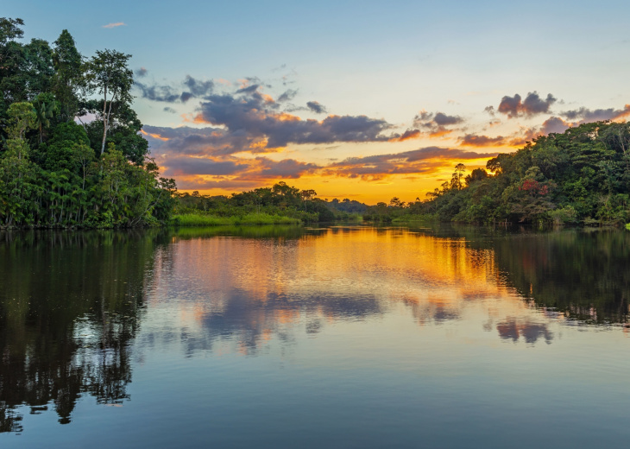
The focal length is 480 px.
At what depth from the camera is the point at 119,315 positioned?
10648 mm

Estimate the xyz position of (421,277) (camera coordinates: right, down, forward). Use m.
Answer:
(3.85, 1.92, 17.34)

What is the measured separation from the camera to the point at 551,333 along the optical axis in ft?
30.9

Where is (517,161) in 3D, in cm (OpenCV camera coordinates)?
(3144, -985, 7462)

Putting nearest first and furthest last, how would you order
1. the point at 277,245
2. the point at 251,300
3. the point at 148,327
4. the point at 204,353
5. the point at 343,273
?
the point at 204,353
the point at 148,327
the point at 251,300
the point at 343,273
the point at 277,245

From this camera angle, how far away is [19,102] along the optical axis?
4591 cm

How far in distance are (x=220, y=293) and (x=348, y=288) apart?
3878 millimetres

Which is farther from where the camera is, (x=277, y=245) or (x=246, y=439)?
(x=277, y=245)

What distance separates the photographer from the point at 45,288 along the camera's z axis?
13742 millimetres

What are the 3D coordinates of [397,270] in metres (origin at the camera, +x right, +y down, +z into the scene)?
(3.31, 1.85, 19.30)

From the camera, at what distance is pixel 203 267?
20000 millimetres

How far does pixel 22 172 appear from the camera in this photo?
4166 cm

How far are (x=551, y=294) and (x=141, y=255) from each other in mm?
18358

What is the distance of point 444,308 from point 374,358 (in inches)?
183

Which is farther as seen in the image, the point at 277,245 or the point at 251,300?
the point at 277,245

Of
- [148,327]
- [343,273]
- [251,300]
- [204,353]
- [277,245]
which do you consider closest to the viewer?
[204,353]

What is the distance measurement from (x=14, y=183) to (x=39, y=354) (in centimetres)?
3914

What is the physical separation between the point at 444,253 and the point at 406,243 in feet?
27.7

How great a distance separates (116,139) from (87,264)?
3905 cm

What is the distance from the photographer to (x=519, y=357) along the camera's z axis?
789cm

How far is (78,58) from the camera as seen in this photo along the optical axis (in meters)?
53.8

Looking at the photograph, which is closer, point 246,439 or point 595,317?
point 246,439

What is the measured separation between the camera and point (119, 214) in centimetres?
5053
